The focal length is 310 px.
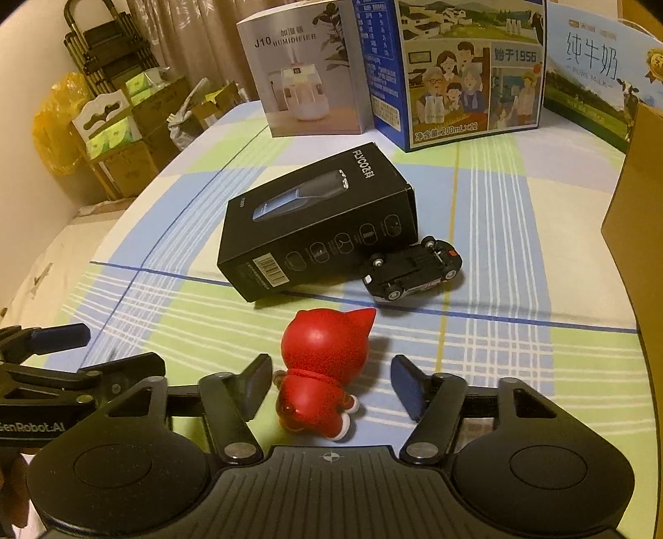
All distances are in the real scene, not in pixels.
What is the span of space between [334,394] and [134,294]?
0.23m

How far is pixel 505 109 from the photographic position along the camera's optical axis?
289 mm

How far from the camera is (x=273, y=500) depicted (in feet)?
0.14

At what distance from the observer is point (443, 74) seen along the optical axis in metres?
0.25

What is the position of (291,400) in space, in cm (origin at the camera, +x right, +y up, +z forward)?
(-1.8, -5.2, 13.7)

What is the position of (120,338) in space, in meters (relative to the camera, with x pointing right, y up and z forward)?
(-0.185, -0.045, 0.225)

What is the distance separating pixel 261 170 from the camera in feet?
1.13

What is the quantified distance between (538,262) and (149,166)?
3.740ft

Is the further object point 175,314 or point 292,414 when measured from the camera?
point 175,314

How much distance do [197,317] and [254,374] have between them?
134 millimetres

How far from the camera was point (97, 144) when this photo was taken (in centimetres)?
79.4

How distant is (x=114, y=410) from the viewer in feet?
0.21

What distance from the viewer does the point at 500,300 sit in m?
0.18

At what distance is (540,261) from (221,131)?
1.677ft

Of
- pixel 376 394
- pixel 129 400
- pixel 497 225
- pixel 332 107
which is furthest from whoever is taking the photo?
pixel 332 107

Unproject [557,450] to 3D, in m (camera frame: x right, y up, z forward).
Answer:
(0.050, -0.036, 0.047)

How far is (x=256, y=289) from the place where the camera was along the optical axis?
0.676ft

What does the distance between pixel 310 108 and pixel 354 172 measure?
0.709ft

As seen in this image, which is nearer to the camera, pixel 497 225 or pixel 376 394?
pixel 376 394

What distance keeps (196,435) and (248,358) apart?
0.205 ft

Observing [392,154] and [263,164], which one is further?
[263,164]

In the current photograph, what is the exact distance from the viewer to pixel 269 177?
33.0 cm

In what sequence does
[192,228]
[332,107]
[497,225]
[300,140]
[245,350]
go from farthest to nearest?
[300,140] > [332,107] > [192,228] > [497,225] > [245,350]
